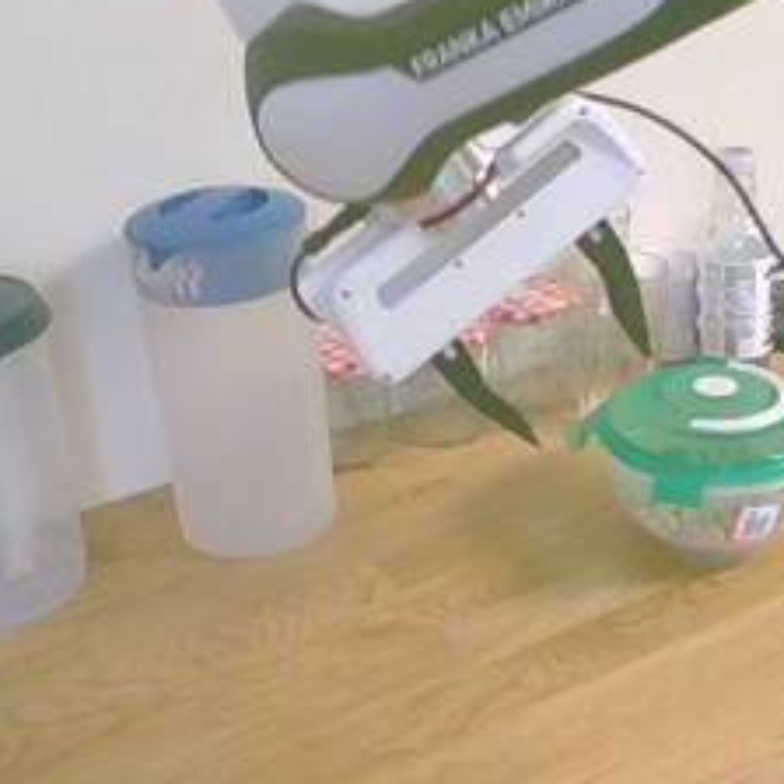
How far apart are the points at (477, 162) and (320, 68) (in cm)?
18.0
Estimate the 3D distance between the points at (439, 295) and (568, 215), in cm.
8.8
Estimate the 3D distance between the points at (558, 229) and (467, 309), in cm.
7.0
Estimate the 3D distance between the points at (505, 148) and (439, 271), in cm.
7.9
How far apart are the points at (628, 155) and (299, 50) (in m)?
0.267
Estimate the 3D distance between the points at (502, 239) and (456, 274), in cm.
3.3
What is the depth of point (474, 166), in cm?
74.7
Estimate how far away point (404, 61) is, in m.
0.560
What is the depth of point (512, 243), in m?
0.794
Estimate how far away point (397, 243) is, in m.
0.772
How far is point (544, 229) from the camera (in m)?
0.797
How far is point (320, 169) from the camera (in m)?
0.610
